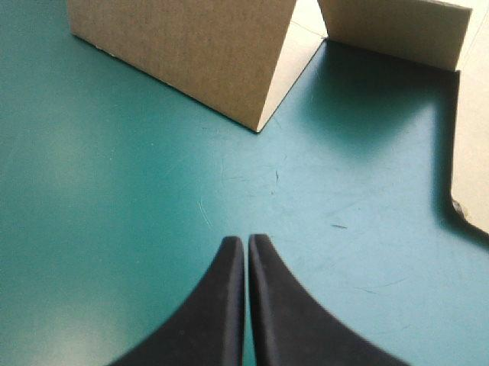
Prompt: What's the left-right separation from the fingertips to the pale sheen at pixel column 67, row 352? Answer in a sentence.
Response: The lateral move that lines the hand up with the pale sheen at pixel column 67, row 352 is 97 mm left.

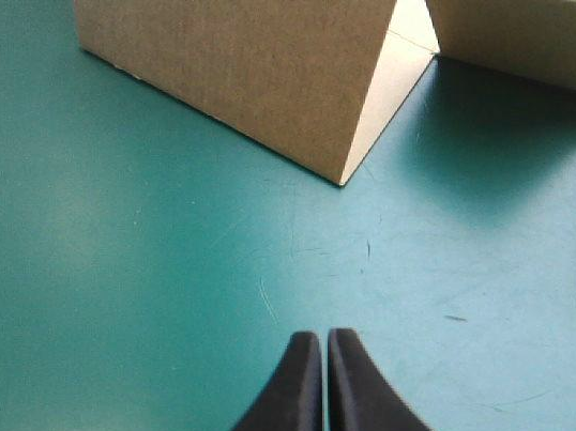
Prompt: What's the left-right separation from the fingertips to the teal-green cover at pixel column 140, row 268? Answer in a sentence.
Response: The lateral move that lines the hand up with the teal-green cover at pixel column 140, row 268 is 85 mm left.

